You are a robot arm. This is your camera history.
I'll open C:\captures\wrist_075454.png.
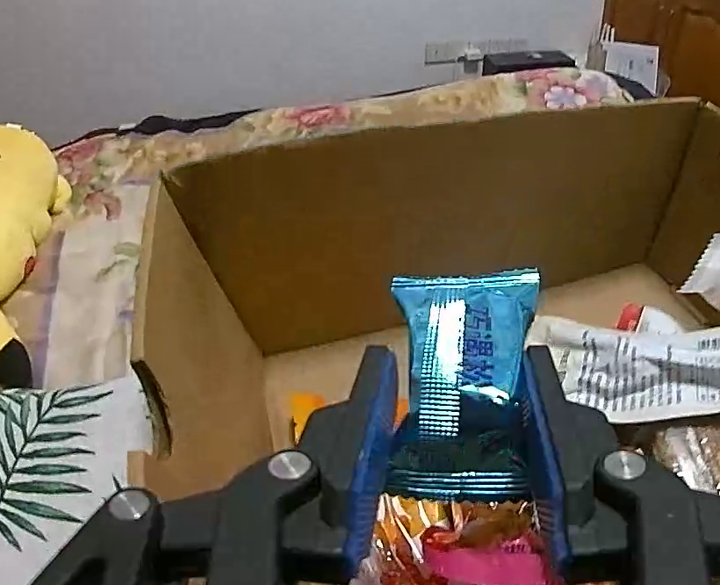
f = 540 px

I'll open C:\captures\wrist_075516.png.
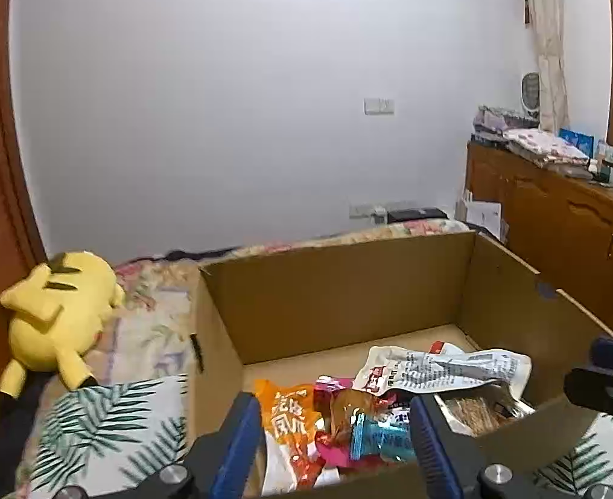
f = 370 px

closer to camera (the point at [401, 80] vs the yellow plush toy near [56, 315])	The yellow plush toy near [56, 315].
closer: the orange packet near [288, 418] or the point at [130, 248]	The orange packet near [288, 418].
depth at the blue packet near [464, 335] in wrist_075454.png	11.9cm.
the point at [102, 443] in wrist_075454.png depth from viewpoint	26.6cm.
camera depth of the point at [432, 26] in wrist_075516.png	175.1cm.
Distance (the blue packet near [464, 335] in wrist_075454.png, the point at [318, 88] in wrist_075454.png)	190.4cm.
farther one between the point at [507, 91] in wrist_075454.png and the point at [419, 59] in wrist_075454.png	The point at [419, 59] in wrist_075454.png.
